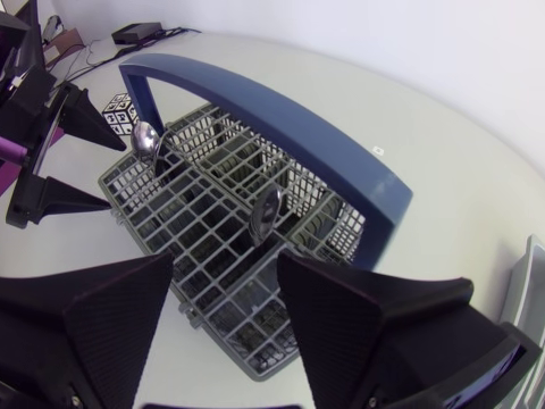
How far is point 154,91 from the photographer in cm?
50.2

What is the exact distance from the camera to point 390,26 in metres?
0.423

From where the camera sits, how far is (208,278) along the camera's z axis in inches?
5.95

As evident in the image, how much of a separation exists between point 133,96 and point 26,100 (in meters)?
0.092

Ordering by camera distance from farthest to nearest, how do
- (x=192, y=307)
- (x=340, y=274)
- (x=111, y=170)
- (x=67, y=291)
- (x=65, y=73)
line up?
(x=65, y=73), (x=111, y=170), (x=192, y=307), (x=340, y=274), (x=67, y=291)

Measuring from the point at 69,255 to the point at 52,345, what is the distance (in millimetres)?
343

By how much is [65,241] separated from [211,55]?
57.4 cm

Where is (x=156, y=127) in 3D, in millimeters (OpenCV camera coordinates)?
(-108, -73, 218)

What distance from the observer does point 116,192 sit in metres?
0.190

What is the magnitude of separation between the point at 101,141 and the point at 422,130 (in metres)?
0.501

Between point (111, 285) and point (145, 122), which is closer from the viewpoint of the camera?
point (111, 285)

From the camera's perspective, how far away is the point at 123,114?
373 mm

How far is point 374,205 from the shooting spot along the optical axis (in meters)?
0.089

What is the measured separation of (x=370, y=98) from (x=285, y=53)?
0.856 ft

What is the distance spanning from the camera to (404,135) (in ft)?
1.298

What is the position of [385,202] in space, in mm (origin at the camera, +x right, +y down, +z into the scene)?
(42, 0, 89)

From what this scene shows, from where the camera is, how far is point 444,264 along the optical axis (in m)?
0.269

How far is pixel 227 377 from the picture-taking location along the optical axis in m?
0.210

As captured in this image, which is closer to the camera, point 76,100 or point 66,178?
point 76,100

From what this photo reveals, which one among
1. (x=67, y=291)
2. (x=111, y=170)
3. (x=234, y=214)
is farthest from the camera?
(x=111, y=170)

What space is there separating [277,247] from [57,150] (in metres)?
0.549

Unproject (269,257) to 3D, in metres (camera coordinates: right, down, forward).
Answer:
(-0.001, 0.033, 0.158)

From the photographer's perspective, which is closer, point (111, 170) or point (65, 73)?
point (111, 170)
